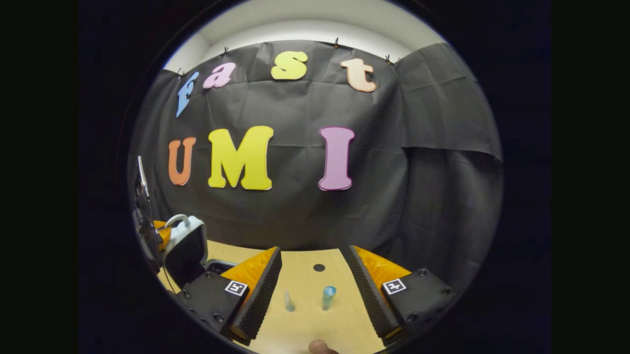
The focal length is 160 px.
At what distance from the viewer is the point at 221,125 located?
2.066ft

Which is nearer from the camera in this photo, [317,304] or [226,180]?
[317,304]

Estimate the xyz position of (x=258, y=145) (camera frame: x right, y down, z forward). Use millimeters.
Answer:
(-243, -235, 667)

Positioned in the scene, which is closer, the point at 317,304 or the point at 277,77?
the point at 317,304

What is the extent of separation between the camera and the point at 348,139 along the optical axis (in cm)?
69.9

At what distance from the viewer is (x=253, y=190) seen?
710 mm

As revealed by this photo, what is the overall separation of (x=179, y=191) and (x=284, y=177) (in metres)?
0.610

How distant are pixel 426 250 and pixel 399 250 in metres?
0.195

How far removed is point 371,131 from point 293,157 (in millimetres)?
410

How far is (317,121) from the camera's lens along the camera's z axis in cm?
67.4

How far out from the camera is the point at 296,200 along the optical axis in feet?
2.395

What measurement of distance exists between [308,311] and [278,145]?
2.521 feet

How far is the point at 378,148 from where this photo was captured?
74.9cm

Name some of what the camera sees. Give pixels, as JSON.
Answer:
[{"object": "raised lid", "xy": [186, 246]}, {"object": "short tube", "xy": [289, 300]}]

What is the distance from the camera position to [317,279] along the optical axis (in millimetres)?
605

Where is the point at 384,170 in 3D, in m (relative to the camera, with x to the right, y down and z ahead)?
(0.374, -0.126, 0.778)

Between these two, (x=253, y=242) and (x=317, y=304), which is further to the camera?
(x=253, y=242)

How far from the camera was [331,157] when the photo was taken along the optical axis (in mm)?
705
